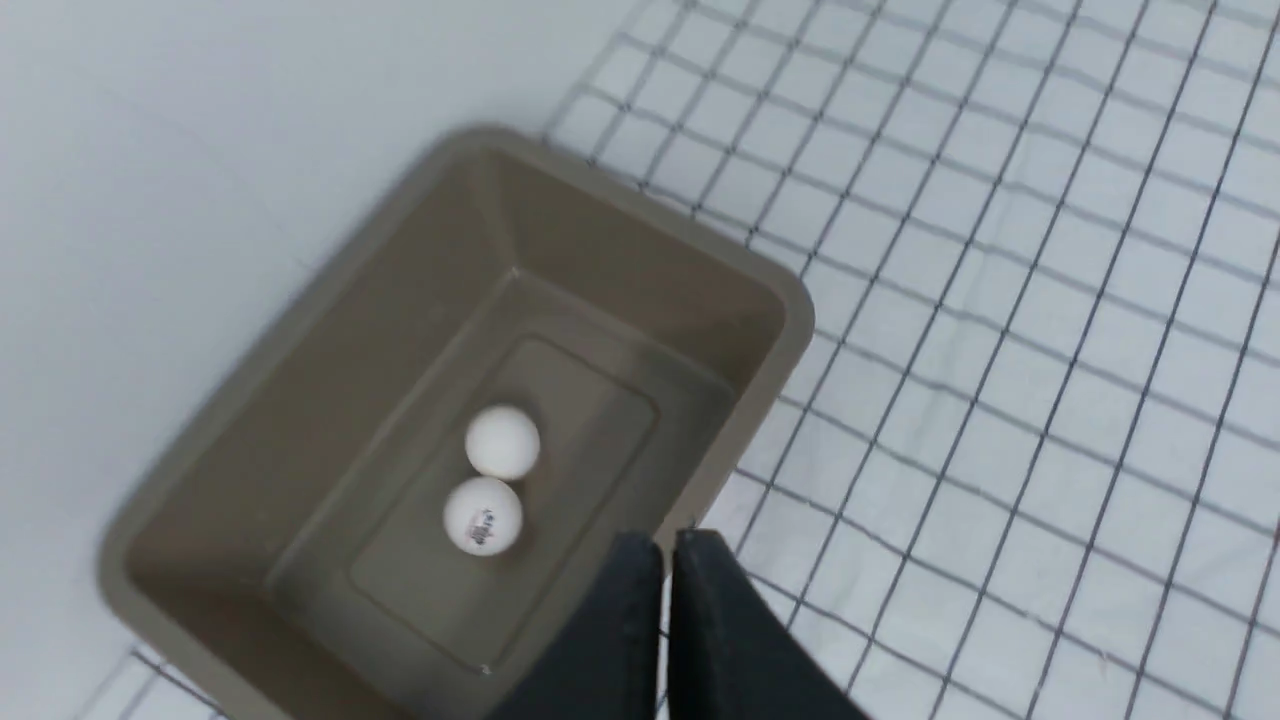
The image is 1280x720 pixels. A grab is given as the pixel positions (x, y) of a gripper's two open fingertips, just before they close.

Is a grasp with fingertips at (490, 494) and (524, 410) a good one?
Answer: No

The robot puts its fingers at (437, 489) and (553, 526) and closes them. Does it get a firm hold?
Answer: Yes

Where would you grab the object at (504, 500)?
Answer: [[447, 481], [546, 496]]

